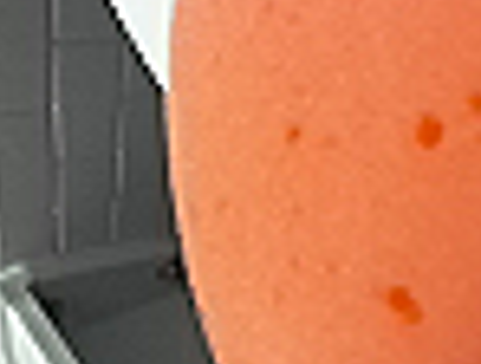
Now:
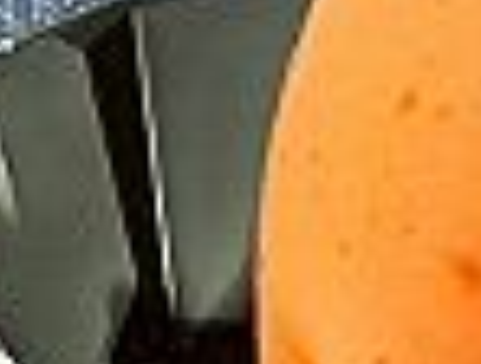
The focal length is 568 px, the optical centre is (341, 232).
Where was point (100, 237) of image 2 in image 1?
out of view
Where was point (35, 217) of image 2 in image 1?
out of view
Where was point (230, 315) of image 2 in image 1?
out of view
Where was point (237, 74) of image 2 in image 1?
out of view
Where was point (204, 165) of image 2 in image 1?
out of view
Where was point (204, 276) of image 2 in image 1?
out of view
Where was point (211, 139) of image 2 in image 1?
out of view
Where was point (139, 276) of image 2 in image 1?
out of view
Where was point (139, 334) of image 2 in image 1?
out of view
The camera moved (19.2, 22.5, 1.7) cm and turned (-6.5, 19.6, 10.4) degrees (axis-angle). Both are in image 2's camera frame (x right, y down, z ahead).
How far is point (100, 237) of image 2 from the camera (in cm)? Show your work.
In image 1: out of view, so can't triangulate
Depth by eye ≈ 44.8 cm
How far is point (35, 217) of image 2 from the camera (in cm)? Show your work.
In image 1: out of view, so can't triangulate
Depth by eye ≈ 47.7 cm
